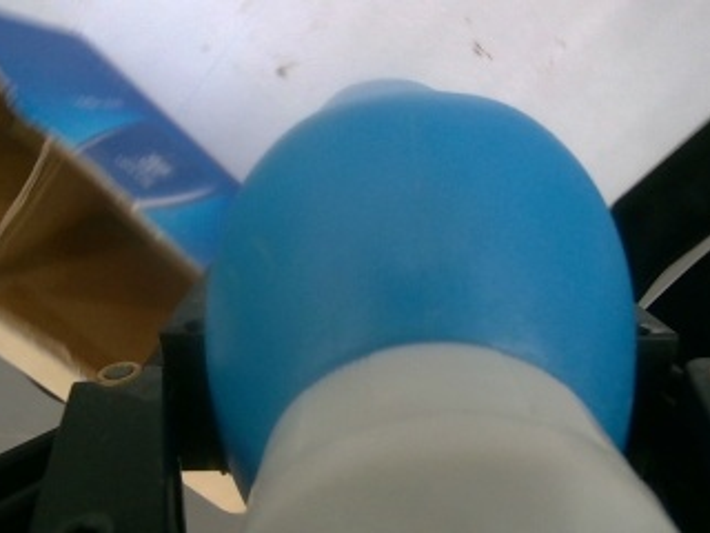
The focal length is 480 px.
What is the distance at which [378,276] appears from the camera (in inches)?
2.99

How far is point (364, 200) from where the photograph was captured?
0.080 m

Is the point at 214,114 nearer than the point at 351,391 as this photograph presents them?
No

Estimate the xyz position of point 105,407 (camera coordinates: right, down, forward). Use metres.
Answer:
(-0.039, 0.022, 0.074)

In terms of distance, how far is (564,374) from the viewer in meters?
0.075

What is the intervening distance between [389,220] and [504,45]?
0.328 metres

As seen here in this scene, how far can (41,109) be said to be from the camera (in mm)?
221

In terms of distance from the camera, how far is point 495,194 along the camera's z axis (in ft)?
0.262

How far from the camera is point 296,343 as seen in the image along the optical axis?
7.8cm

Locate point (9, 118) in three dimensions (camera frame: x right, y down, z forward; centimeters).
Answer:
(-26.7, -11.4, 36.4)

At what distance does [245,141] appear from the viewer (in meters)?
0.374

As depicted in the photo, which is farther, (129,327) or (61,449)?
(129,327)

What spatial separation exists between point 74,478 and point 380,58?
0.348m

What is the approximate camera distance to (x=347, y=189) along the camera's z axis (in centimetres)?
8.1

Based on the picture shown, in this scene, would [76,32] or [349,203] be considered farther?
[76,32]

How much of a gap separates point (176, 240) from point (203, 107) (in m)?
0.175

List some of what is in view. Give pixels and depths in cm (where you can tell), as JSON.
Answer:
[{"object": "bottle", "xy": [418, 243], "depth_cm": 7.7}, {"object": "box", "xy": [7, 209]}]
